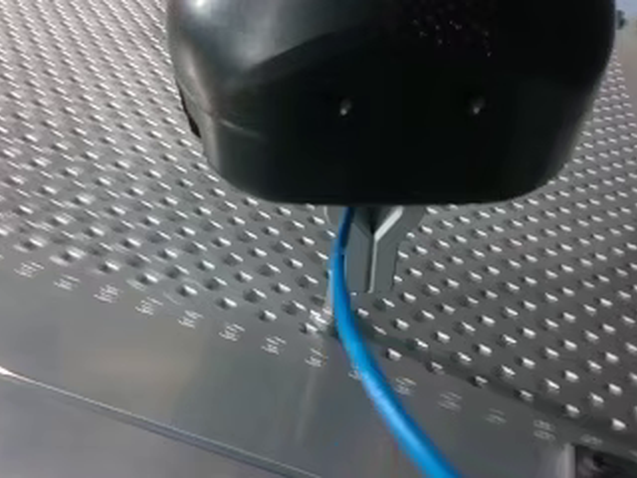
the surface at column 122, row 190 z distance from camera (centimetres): 33.7
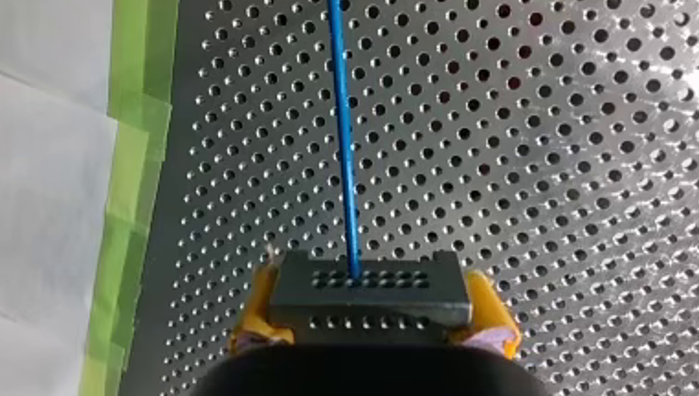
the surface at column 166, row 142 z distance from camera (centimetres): 42.7
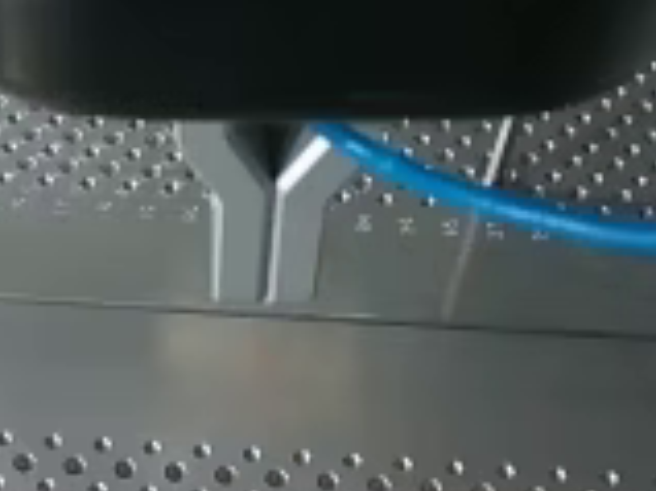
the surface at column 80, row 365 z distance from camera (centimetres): 51.6
